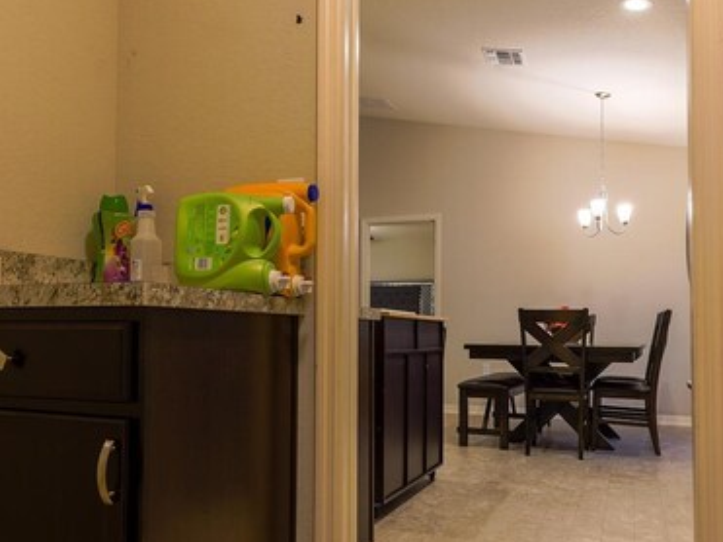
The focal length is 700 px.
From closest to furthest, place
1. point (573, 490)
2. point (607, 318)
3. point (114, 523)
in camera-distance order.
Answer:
point (114, 523), point (573, 490), point (607, 318)

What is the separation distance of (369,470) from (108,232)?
1.30 m

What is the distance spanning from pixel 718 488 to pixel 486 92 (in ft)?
16.1

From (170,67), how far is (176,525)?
1098 millimetres

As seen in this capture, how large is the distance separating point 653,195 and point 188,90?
5.79 metres

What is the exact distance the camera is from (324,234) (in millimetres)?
1492

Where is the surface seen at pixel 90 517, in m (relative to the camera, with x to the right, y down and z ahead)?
(-0.39, 0.36, 0.99)

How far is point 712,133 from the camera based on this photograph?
1316mm

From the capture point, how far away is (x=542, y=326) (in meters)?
4.82

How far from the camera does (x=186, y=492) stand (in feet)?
3.50

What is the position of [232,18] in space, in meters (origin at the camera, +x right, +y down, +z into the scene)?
(-0.30, -0.59, 1.62)

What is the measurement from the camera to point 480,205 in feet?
23.0

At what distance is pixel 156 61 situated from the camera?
1.69 meters

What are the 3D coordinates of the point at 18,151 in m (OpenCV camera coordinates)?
(-0.75, -0.26, 1.48)

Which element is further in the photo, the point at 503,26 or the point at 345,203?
the point at 503,26

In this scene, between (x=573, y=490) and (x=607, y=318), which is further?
(x=607, y=318)

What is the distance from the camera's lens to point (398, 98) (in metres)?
6.28

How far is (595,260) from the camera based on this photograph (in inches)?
262

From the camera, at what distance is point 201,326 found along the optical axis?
113 centimetres

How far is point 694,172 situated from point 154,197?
1.16 metres

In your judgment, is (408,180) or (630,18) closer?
(630,18)

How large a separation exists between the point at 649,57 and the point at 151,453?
175 inches

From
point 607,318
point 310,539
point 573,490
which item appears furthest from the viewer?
point 607,318
